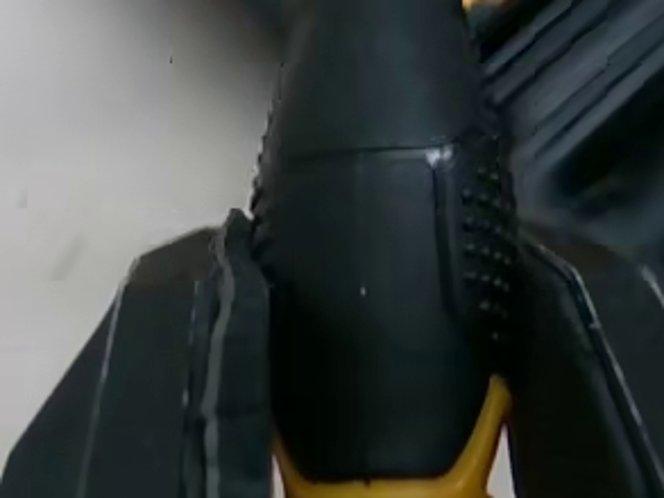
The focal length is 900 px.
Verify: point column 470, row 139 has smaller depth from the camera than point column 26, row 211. yes
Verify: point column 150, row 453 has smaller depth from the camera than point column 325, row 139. yes
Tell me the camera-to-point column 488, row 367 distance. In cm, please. 7.8
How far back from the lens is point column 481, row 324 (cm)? 7.9
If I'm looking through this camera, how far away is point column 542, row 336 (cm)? 7.6
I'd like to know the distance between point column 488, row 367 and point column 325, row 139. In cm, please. 2.7
